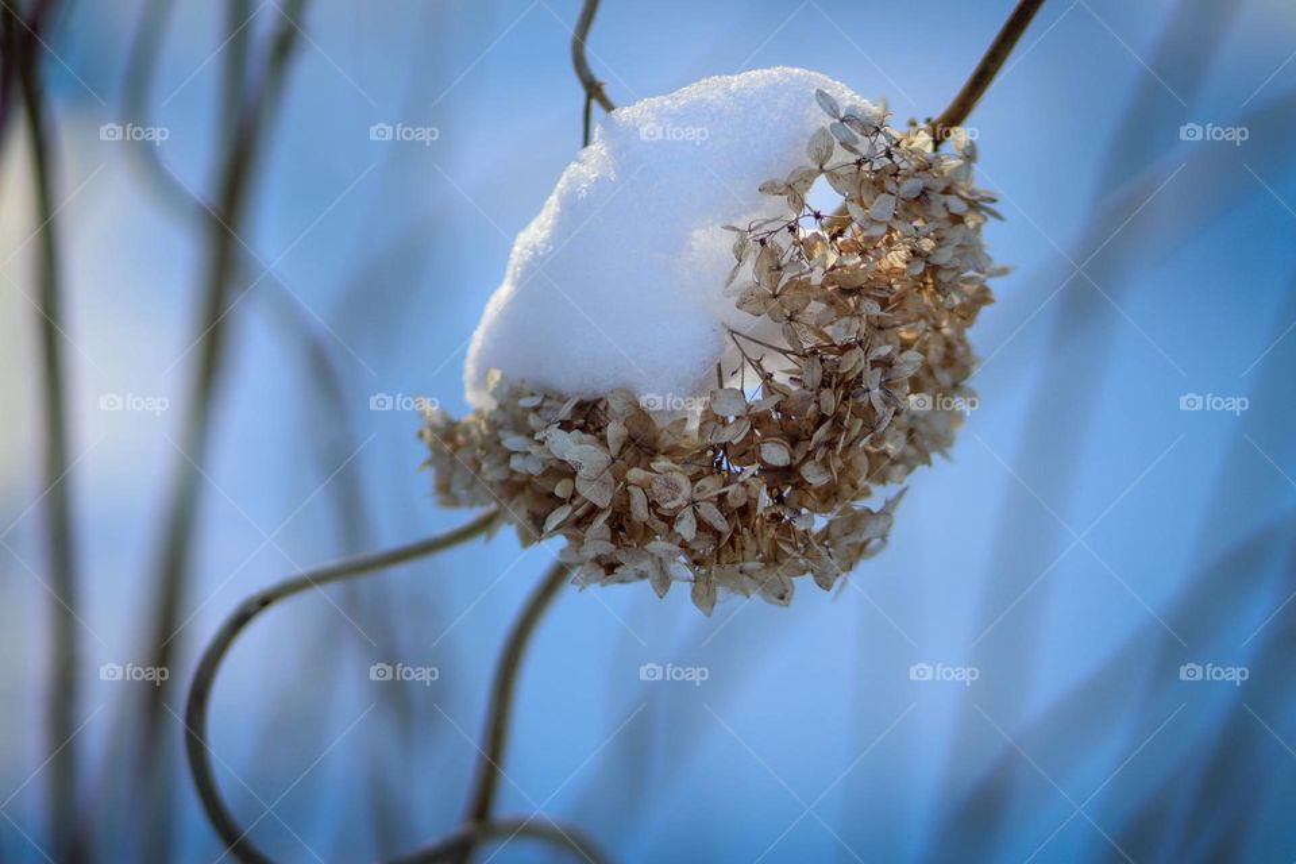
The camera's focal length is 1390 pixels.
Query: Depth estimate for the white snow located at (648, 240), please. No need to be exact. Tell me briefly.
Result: Around 26 centimeters.
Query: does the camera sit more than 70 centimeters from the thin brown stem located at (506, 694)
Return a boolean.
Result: False
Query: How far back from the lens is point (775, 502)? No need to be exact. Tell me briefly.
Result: About 25 centimeters.
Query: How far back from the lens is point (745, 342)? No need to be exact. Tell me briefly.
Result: It's about 27 centimeters away.
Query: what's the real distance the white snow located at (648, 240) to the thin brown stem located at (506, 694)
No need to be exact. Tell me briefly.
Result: Looks like 13 centimeters.
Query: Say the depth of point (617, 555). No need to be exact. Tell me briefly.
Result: Estimated at 25 centimeters.
